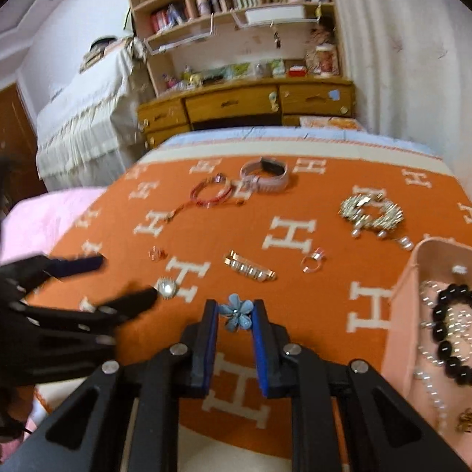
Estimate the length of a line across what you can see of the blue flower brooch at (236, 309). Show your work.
True size ~ 2.0 cm
Edge pixels: (236, 293), (236, 330)
Size in the image = 330 - 293 = 37 px
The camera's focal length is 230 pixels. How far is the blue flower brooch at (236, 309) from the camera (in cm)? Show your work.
Depth = focal length * true size / size in the image = 230 * 2.0 / 37 = 12.4 cm
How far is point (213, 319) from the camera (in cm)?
10.1
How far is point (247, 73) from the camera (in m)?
1.175
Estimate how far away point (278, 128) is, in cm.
44.8
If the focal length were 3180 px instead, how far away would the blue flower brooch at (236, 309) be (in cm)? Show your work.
Depth = focal length * true size / size in the image = 3180 * 2.0 / 37 = 171.9 cm
